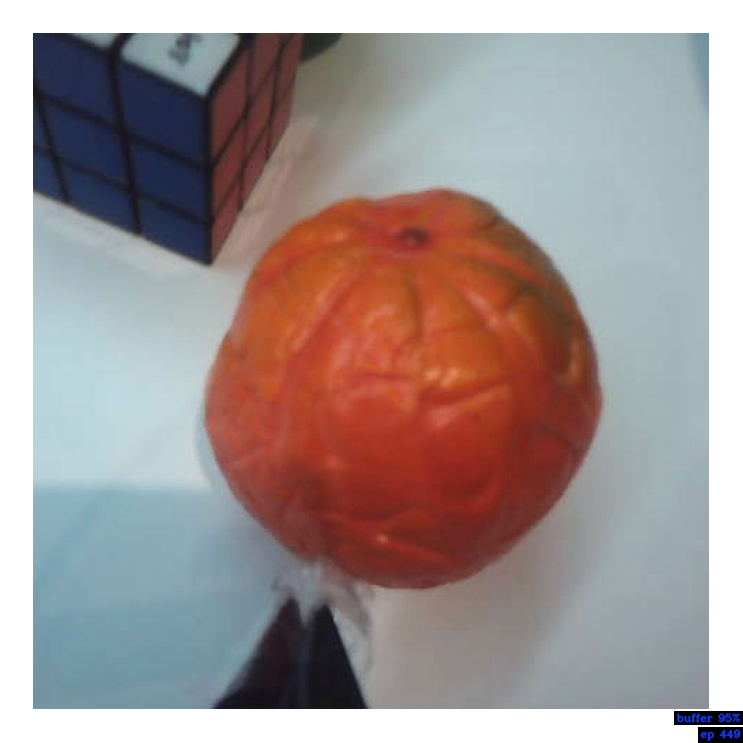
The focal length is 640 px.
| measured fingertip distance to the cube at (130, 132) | 10.3 centimetres. |
